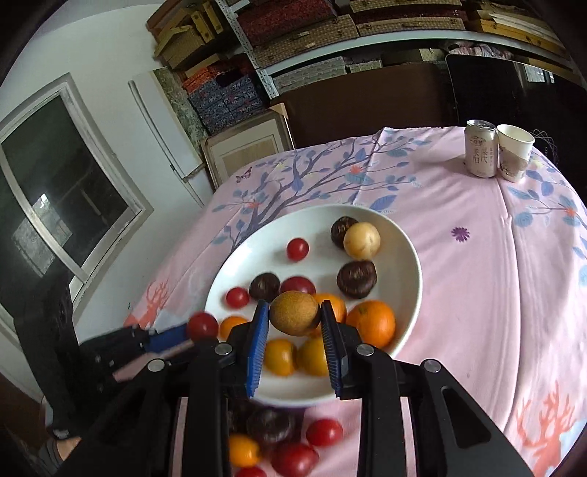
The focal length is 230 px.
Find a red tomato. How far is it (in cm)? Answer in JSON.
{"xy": [323, 433], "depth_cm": 13.5}
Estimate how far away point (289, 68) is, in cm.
90.4
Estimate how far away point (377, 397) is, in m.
0.05
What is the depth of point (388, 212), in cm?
31.0
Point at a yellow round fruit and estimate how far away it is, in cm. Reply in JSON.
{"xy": [361, 237], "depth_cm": 23.9}
